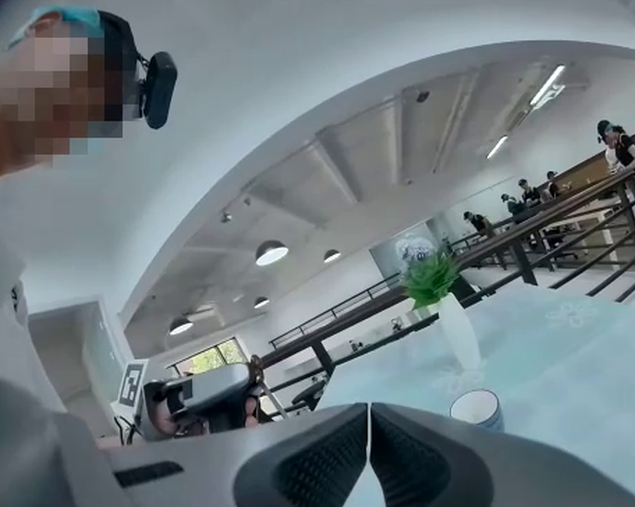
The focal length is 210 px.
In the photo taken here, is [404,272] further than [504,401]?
Yes

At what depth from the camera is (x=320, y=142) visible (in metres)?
3.55

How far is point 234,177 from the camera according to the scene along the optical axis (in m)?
1.50

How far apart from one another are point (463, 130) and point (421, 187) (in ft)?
6.02

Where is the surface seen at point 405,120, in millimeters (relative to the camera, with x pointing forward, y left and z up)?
(3590, -1541, 2626)

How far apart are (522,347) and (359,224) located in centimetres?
553.5

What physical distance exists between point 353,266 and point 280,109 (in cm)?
477.1

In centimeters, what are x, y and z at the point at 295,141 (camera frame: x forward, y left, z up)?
(144.9, 16.8, 77.6)

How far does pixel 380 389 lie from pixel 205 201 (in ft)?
5.41

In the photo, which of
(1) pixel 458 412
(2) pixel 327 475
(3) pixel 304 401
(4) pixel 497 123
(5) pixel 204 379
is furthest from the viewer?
(4) pixel 497 123

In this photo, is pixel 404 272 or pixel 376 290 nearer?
pixel 404 272

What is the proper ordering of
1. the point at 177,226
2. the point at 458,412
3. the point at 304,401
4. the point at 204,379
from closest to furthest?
the point at 204,379 < the point at 458,412 < the point at 304,401 < the point at 177,226

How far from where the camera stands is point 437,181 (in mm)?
5221

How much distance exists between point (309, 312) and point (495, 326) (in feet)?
18.81

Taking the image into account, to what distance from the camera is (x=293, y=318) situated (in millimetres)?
6089

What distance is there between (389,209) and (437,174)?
172.9cm

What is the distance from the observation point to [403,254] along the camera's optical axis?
51.0 cm

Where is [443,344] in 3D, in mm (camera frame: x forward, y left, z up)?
(608, -444, -319)

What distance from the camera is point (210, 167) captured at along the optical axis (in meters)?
1.50

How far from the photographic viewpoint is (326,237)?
5.89 m

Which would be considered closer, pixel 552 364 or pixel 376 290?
pixel 552 364

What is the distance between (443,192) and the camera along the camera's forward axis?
5187 mm

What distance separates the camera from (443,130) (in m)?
4.02
